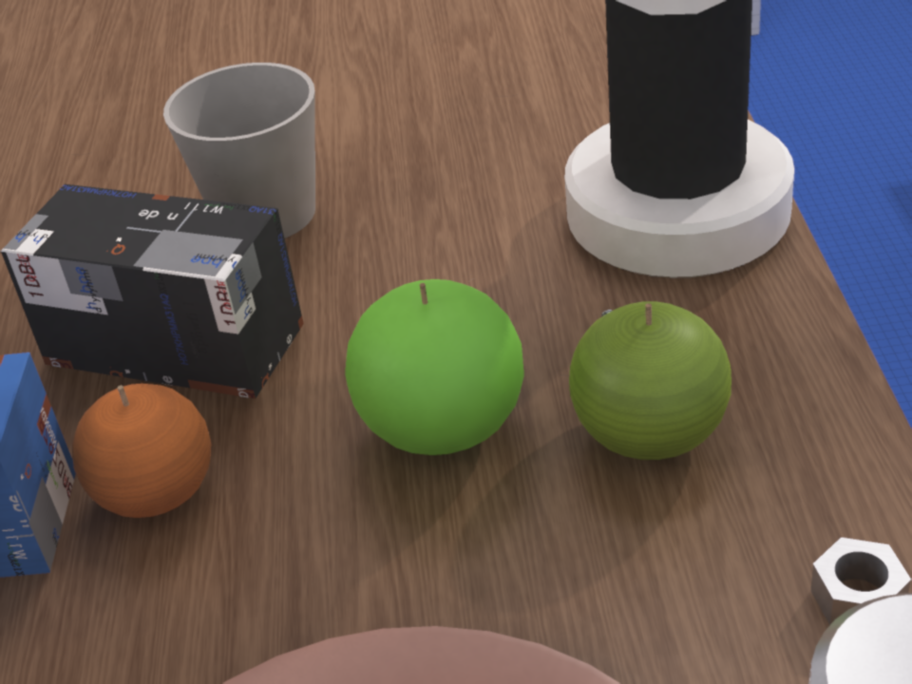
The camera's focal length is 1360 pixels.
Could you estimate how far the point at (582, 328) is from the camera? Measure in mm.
Around 692 millimetres
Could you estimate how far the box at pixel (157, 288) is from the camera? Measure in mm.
Around 646 millimetres
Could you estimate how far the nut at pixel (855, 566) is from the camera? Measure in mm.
Around 548 millimetres
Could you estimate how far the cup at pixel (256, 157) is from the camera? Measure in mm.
Around 732 millimetres
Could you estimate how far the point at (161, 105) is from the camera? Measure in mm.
Around 917 millimetres
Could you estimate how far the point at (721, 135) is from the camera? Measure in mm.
Around 689 millimetres
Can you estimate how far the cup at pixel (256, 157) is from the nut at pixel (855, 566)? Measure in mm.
Around 377 millimetres
